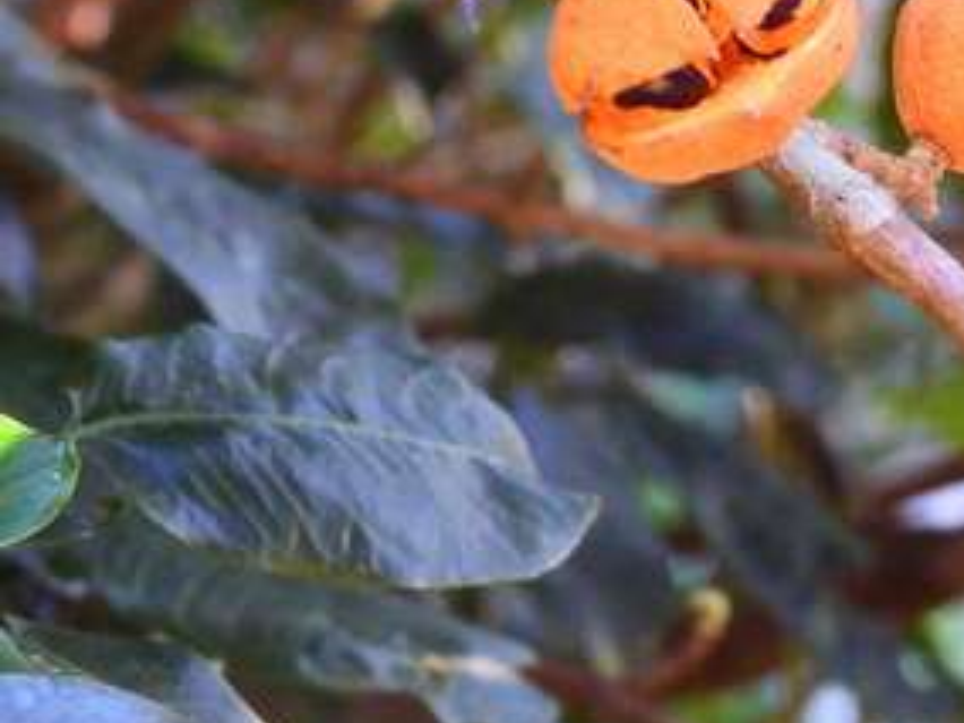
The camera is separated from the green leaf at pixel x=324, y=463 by 495 mm.
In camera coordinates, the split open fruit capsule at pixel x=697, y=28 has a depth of 418 mm.
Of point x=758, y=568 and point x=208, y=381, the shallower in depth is point x=208, y=381.
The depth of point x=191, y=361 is 503 mm.
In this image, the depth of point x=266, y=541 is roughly 484 mm.
